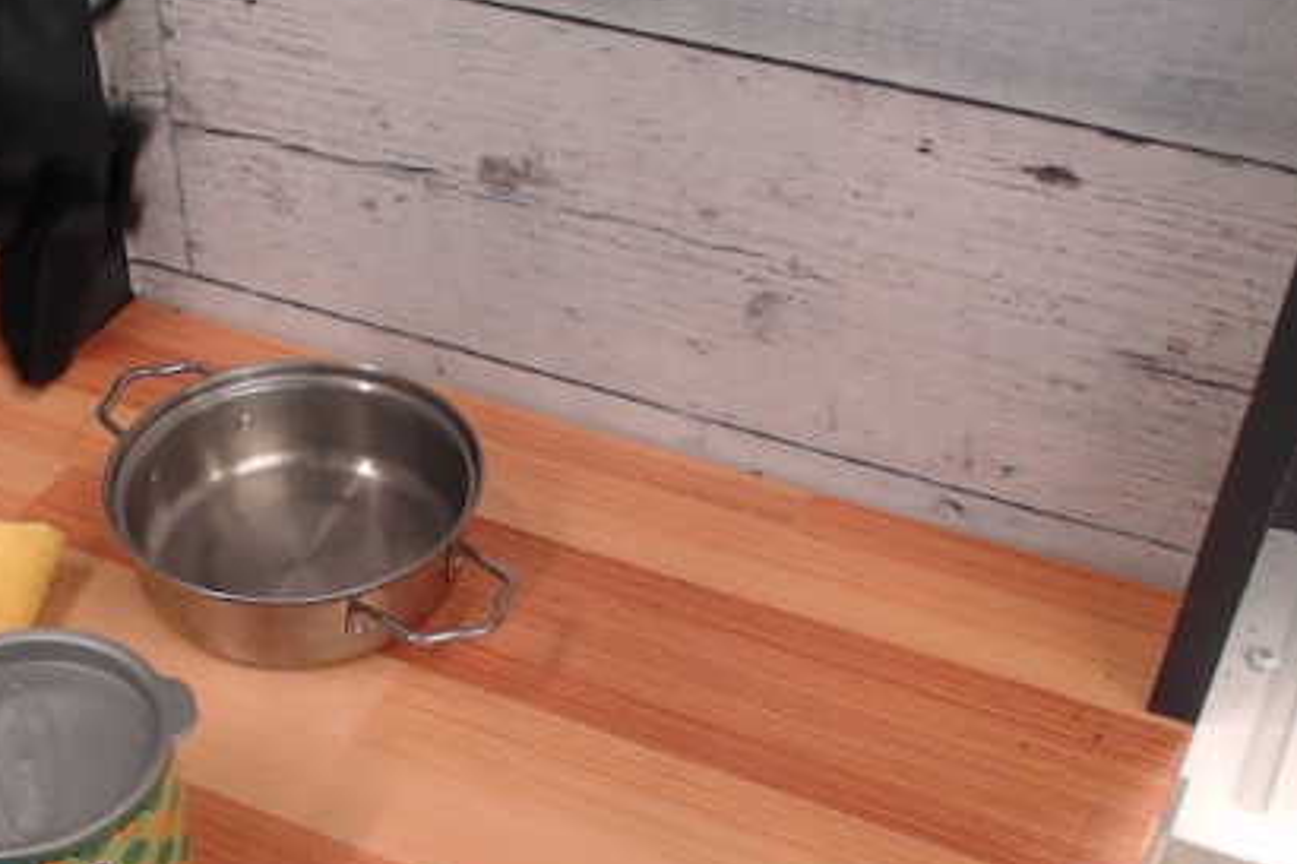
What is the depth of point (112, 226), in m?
0.438
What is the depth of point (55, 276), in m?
0.431
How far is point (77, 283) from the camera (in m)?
0.434
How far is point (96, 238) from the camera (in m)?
0.427
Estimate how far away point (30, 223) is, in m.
0.429
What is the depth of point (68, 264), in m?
0.429
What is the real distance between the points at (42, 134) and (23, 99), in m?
0.013
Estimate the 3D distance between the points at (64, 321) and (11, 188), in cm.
3.2
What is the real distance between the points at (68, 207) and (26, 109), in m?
0.022
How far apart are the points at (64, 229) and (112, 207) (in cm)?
1.7
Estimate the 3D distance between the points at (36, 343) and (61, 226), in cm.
3.3
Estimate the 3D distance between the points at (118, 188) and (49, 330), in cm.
3.6
